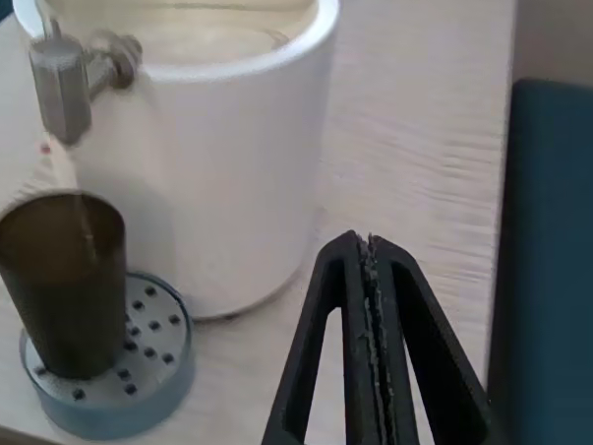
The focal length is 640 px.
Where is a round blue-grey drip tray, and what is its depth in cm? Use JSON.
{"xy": [111, 406], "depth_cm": 42.5}
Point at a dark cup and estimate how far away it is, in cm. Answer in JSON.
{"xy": [59, 235], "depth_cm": 39.2}
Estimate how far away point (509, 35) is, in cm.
89.0
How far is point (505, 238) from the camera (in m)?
1.10
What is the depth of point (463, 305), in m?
0.57
